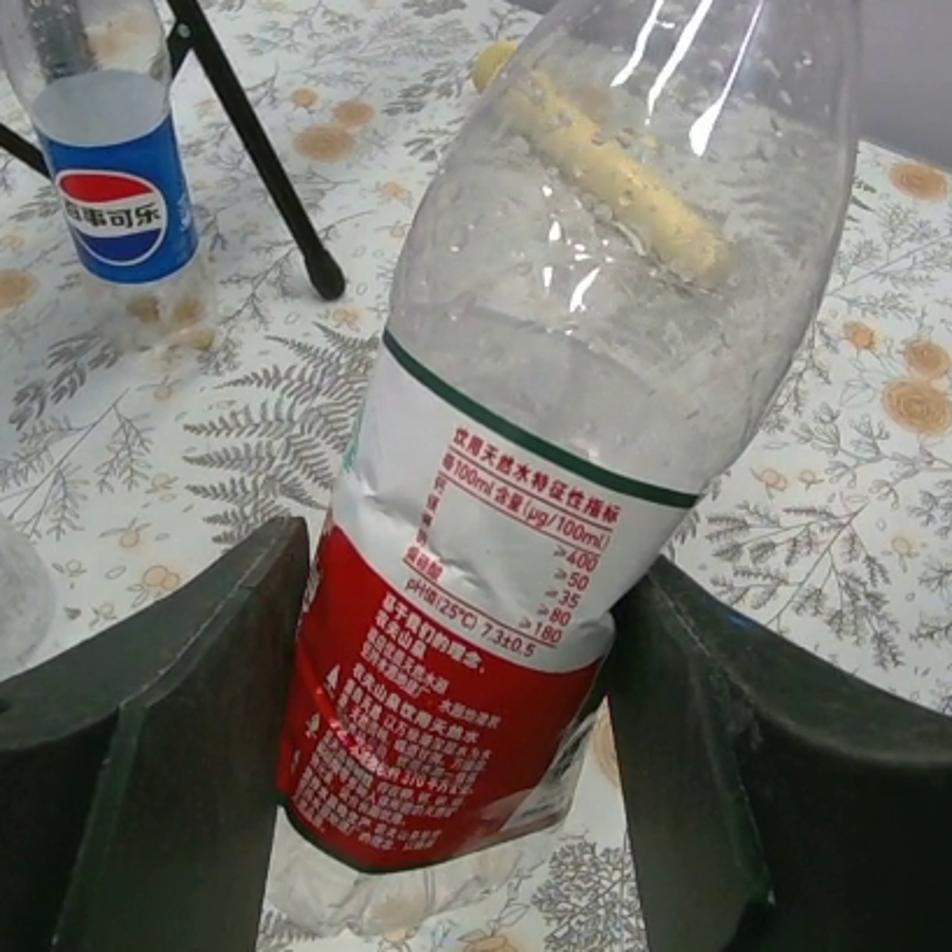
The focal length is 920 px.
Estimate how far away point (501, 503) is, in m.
0.107
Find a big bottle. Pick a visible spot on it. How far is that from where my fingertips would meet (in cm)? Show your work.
Where the fingertips would meet: pixel (452, 542), depth ~ 14.9 cm
Big bottle: pixel (615, 266), depth ~ 10.2 cm
Ahead = object depth - fingertip depth = 10.2 - 14.9 = -4.7 cm
Right of the fingertips ~ 1.9 cm
Down from the fingertips ~ -3.7 cm
Straight-line distance = sqrt(ahead**2 + right**2 + down**2) = sqrt((-4.7)**2 + 1.9**2 + (-3.7)**2) = 6.3 cm
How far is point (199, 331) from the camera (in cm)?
48.0
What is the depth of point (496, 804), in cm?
12.7
